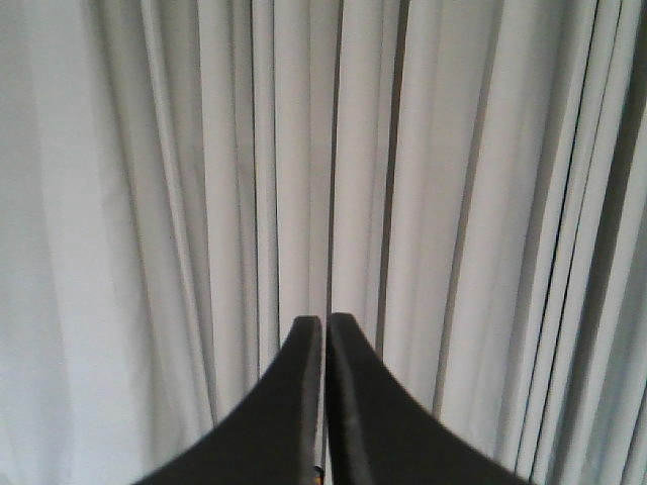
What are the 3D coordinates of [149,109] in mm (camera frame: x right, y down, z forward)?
(-312, -205, 882)

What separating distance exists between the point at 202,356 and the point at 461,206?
0.617 m

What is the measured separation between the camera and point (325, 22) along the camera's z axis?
0.880m

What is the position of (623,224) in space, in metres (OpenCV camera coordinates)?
(0.547, -0.002, 0.933)

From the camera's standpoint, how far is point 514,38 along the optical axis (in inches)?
33.28

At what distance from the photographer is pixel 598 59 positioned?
2.768ft

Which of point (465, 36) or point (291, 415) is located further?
point (465, 36)

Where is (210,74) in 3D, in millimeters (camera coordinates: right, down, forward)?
(-199, -262, 862)

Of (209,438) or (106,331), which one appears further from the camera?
(106,331)

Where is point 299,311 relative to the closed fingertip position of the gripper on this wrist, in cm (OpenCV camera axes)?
(-5.4, 14.3, 88.2)

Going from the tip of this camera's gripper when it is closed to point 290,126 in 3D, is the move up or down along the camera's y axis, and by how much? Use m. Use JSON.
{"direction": "up", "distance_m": 0.204}

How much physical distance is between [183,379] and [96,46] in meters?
0.665

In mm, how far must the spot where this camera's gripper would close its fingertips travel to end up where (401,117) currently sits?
822

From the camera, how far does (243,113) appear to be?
3.048 ft

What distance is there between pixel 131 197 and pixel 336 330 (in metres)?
0.868

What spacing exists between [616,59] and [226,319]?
2.785 ft

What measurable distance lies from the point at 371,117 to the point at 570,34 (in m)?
0.366

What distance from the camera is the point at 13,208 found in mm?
846

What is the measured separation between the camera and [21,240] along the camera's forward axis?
2.827ft

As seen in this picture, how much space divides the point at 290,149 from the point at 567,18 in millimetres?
529

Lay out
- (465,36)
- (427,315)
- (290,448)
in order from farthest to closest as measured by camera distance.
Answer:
(427,315), (465,36), (290,448)

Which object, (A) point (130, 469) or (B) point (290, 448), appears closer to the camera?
(B) point (290, 448)

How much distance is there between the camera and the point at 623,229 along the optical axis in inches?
36.83

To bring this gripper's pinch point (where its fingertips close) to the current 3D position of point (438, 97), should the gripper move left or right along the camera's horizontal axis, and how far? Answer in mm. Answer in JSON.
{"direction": "right", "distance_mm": 205}

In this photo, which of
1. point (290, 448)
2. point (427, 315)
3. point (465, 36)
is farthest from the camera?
point (427, 315)

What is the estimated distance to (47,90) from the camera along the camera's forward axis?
0.809 metres

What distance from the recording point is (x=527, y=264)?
40.46 inches
